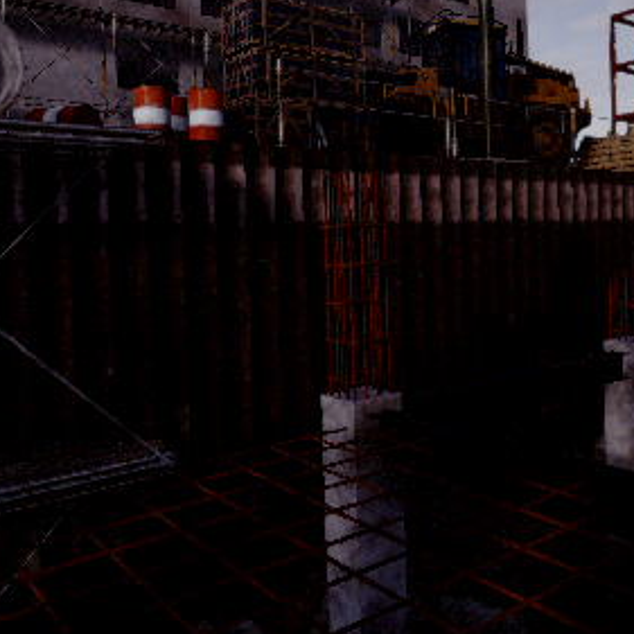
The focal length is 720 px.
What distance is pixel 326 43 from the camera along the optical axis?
1314 centimetres

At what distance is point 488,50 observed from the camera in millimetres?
14931

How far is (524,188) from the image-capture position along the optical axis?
14755mm

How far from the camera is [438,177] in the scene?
13.5 m

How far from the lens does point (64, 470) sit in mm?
9344

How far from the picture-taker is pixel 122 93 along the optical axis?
34.3 metres

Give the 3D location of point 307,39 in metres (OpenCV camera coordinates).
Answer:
(-0.07, -5.04, 12.96)

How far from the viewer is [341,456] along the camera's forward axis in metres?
7.72

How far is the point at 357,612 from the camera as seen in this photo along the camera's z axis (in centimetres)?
772

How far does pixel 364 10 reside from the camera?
42252 mm
